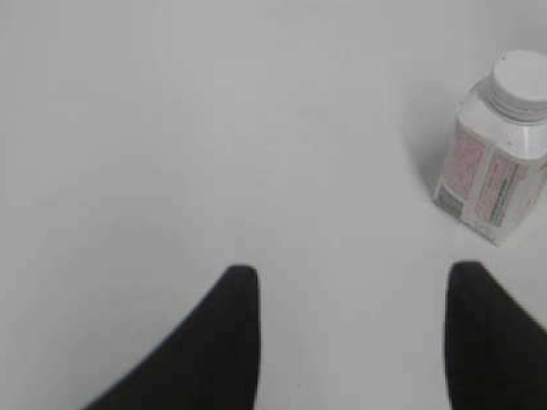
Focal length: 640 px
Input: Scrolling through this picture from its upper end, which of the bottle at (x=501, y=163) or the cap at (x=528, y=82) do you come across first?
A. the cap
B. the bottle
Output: A. the cap
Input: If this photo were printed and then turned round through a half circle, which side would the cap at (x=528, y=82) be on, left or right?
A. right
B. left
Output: B. left
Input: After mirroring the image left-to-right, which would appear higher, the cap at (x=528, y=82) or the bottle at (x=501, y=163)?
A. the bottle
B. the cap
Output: B. the cap
